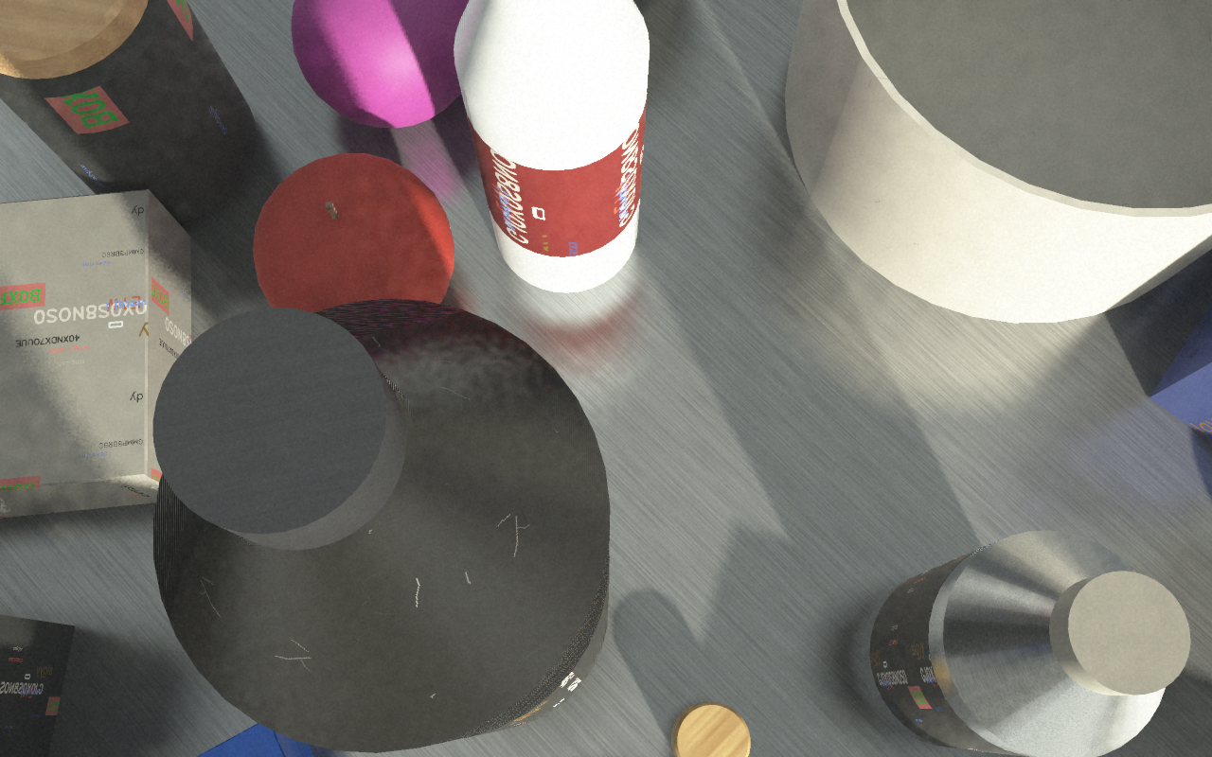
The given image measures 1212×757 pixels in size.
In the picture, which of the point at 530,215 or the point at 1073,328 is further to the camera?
the point at 1073,328

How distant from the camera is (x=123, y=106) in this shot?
15.86 inches

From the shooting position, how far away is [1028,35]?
1.684ft

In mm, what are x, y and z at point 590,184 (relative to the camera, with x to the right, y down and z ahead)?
(-5, -64, 390)

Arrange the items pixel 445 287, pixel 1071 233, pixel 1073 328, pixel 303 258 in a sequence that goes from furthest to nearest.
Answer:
pixel 1073 328 → pixel 445 287 → pixel 303 258 → pixel 1071 233

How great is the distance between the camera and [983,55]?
51.1 cm

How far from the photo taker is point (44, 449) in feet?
1.372

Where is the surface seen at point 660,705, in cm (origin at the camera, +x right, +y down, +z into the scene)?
(2.0, 12.3, 44.2)

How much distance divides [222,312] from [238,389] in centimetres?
35.0

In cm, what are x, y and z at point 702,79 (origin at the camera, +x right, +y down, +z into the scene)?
(4.2, -13.0, 51.2)

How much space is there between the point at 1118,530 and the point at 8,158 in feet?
1.580

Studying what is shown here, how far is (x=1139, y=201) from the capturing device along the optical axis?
19.38 inches

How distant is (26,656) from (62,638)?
0.085ft

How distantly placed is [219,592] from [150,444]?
253 mm

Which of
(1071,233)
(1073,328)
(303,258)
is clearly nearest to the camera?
(1071,233)

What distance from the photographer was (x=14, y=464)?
0.417 metres

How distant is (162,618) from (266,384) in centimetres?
33.6

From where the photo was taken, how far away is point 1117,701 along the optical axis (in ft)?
1.015

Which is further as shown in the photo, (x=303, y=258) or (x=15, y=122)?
(x=15, y=122)

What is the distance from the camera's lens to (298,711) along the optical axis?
8.14 inches

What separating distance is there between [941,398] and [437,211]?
21.3 cm

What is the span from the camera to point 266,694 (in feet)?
0.677

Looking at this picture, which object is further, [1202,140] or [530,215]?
[1202,140]
